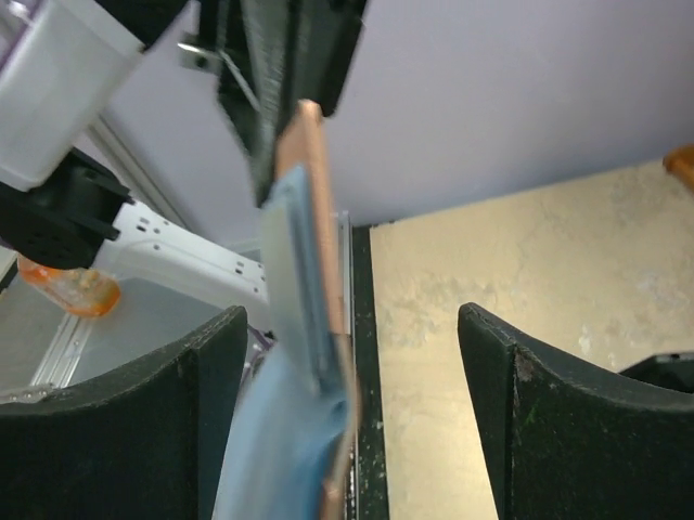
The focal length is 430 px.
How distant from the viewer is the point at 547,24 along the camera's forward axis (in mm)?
543

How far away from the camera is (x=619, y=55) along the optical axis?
569 millimetres

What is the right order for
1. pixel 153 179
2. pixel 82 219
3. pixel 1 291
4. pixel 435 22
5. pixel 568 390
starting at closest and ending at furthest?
pixel 568 390 → pixel 82 219 → pixel 435 22 → pixel 153 179 → pixel 1 291

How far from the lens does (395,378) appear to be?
1.833 ft

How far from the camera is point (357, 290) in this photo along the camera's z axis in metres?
0.677

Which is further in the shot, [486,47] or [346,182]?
[346,182]

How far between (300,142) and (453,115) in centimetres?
57.7

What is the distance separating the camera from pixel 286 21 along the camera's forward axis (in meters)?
0.156

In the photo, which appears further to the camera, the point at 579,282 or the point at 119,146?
the point at 119,146

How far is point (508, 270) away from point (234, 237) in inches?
19.93

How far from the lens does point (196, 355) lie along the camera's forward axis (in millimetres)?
102

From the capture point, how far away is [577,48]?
1.851 ft

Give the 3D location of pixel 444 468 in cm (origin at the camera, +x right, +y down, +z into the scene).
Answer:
(10.0, 22.6, 47.0)

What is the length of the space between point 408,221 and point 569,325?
31.4 cm

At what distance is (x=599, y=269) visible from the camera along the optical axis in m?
0.573

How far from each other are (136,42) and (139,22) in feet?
0.047

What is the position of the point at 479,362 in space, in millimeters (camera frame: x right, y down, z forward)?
(36, 28, 122)
